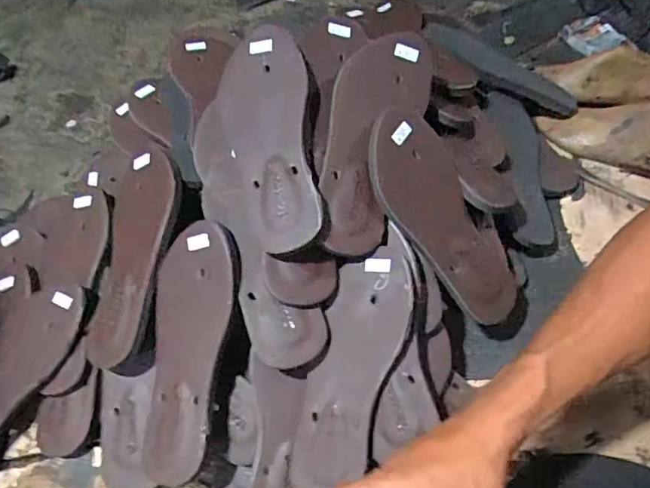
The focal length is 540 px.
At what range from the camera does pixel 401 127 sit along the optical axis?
53.2 centimetres

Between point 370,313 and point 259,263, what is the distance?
117mm

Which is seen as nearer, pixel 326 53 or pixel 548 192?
pixel 326 53

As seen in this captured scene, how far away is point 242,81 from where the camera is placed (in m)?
0.548

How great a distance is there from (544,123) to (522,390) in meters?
0.501

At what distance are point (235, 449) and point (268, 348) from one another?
11.0cm

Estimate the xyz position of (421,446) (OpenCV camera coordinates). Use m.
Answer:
(0.067, 0.141, 0.374)

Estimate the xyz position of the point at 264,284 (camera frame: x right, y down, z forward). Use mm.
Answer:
(-57, 39, 515)

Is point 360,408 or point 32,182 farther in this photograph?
point 32,182

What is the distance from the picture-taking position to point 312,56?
564 millimetres

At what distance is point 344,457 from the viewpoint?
49.8 cm

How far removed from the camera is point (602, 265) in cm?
39.9

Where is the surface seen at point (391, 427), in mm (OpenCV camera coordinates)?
(62, 169, 495)

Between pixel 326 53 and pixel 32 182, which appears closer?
pixel 326 53

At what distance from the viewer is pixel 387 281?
1.689 feet

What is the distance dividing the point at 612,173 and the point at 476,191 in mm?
279

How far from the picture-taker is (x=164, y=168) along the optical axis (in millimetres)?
584

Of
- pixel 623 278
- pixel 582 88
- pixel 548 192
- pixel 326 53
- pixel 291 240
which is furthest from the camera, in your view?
pixel 582 88

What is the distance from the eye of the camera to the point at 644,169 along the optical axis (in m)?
0.703

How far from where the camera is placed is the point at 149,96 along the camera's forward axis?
68.4cm

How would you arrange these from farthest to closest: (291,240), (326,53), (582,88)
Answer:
(582,88)
(326,53)
(291,240)

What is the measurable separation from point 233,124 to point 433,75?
0.761ft

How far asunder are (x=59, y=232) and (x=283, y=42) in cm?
41.9
